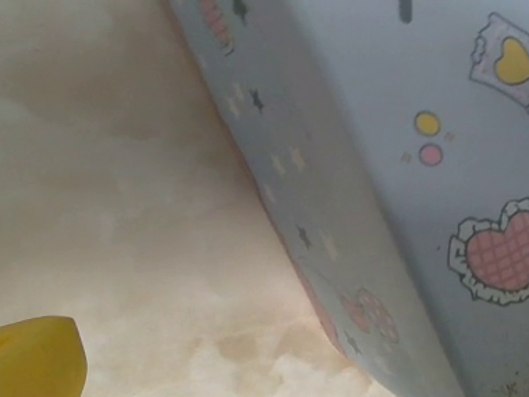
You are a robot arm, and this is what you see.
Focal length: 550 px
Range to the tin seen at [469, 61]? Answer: 3.1 inches
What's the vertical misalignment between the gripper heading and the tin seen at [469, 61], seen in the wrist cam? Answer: up: 1.9 inches
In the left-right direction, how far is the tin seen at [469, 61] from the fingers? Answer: right: 0.7 inches
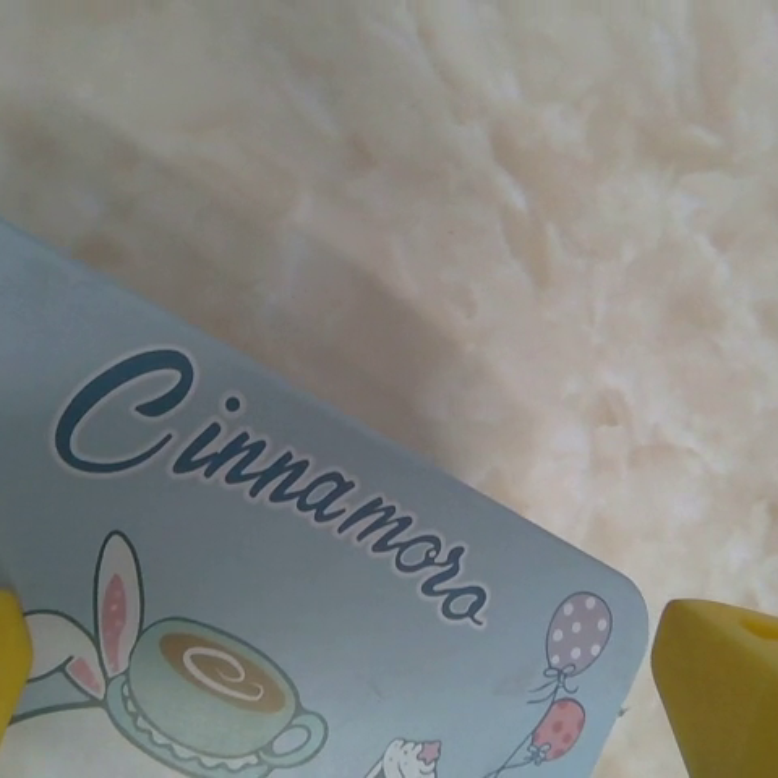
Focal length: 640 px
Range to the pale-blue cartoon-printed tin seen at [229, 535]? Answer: 4.3 inches
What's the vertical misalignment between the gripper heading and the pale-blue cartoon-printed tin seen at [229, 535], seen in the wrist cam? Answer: up: 0.1 inches
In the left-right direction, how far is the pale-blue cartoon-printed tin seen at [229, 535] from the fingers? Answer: left: 0.7 inches
